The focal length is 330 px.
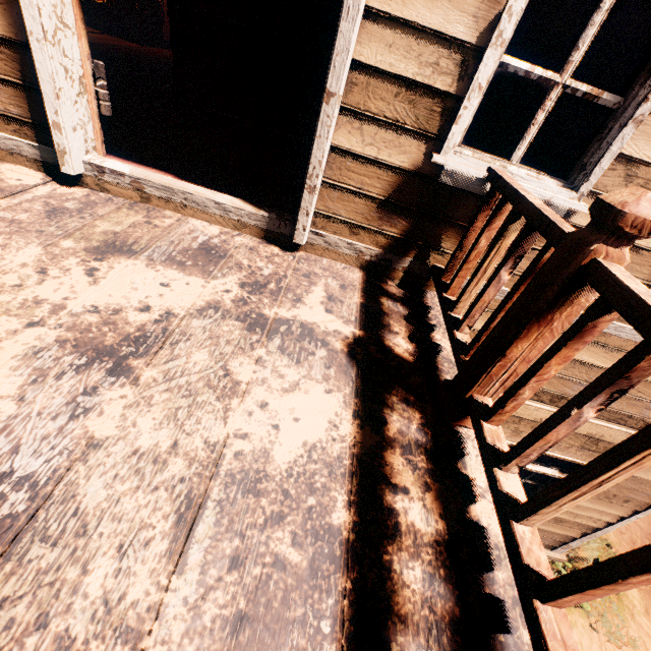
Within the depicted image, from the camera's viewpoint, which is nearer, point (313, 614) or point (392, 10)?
point (313, 614)

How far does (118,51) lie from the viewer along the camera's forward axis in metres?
6.40

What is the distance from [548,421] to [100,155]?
3.15m

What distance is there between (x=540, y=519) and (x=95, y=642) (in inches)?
49.5

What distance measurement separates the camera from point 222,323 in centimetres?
169

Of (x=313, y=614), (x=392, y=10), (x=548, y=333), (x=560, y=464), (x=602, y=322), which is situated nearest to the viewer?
(x=313, y=614)

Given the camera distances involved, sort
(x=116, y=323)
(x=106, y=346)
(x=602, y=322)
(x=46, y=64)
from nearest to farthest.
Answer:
1. (x=602, y=322)
2. (x=106, y=346)
3. (x=116, y=323)
4. (x=46, y=64)

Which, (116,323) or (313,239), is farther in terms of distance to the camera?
(313,239)

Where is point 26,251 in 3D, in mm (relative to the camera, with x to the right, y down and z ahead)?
(-1581, -391, 1724)

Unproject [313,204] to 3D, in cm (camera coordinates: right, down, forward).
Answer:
(-8, -81, 218)

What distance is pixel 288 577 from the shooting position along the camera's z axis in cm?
97

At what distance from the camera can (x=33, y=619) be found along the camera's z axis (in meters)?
0.78

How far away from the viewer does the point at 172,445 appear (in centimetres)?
117

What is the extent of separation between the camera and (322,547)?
105cm

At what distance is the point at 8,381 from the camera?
118cm

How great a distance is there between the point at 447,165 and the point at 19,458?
7.75ft

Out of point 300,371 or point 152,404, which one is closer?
point 152,404

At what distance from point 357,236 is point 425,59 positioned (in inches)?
41.4

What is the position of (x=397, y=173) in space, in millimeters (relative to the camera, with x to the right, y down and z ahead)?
(464, -984, 2105)

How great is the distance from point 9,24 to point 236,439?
2.67 metres

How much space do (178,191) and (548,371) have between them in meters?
2.46

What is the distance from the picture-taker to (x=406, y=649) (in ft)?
3.02

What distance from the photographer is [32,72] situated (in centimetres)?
199
